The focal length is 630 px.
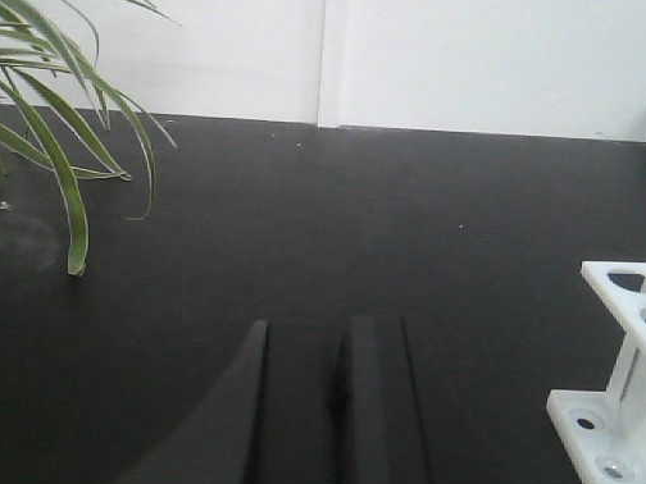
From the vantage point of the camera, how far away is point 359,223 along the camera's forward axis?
0.555 m

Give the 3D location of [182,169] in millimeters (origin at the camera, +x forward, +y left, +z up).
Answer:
(632, 140, 73)

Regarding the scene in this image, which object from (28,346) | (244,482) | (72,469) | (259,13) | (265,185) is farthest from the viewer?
(259,13)

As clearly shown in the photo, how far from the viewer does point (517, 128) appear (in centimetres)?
81.8

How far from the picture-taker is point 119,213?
53.8 cm

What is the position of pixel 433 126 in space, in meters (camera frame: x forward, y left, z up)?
(0.810, -0.144, 0.151)

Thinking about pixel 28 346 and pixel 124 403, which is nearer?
pixel 124 403

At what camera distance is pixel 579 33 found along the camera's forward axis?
2.503ft

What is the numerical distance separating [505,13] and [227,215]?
17.43 inches

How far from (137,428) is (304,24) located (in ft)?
1.800

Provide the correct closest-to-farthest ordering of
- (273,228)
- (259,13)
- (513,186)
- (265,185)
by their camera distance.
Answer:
(273,228)
(265,185)
(513,186)
(259,13)

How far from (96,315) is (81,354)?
0.038m

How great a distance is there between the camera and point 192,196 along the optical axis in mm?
578

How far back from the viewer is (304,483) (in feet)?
0.265

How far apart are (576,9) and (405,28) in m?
0.207

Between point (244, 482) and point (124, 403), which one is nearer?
point (244, 482)

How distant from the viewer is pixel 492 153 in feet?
2.449

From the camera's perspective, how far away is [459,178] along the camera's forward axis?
0.667m

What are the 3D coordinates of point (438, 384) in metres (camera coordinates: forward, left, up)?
(0.096, -0.017, -0.021)

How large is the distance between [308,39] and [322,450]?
28.32 inches

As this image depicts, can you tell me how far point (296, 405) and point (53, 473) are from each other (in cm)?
25.5

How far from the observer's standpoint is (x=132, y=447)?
319mm

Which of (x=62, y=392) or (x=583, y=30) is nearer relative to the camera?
(x=62, y=392)
